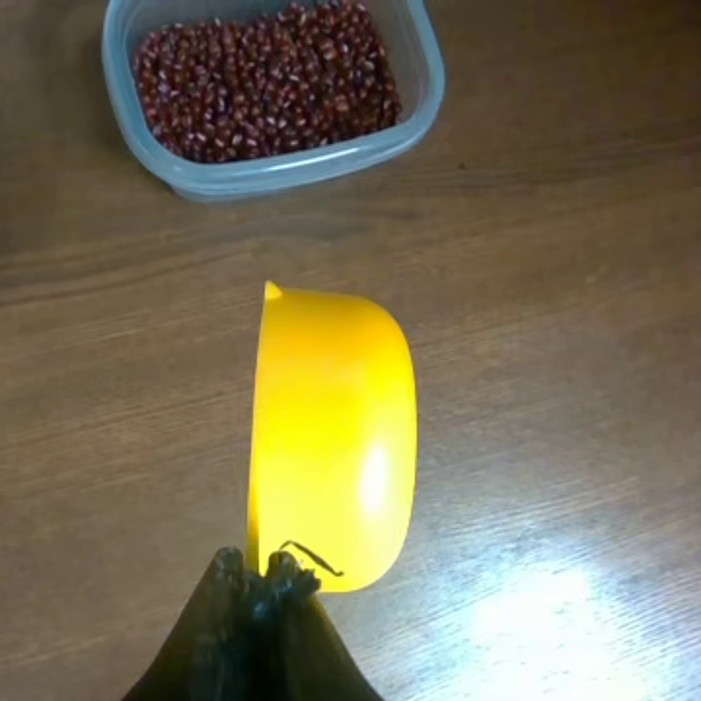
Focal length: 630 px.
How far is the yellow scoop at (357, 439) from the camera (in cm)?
10.1
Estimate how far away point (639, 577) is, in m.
0.36
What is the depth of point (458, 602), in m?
0.35
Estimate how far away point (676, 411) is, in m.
0.38
